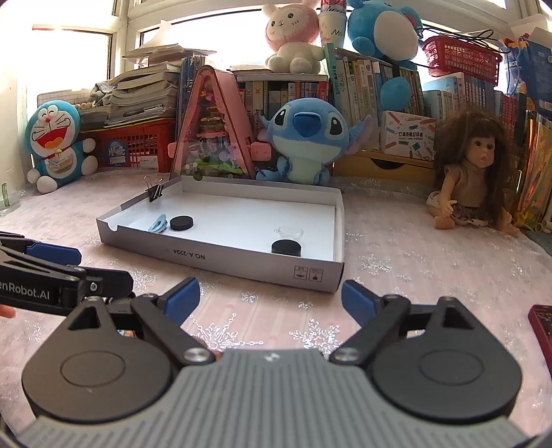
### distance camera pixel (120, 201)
around 0.427m

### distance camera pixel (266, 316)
around 0.207m

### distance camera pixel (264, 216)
around 0.385m

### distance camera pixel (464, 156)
around 0.374m

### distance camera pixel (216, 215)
around 0.383m

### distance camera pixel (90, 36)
around 0.553m

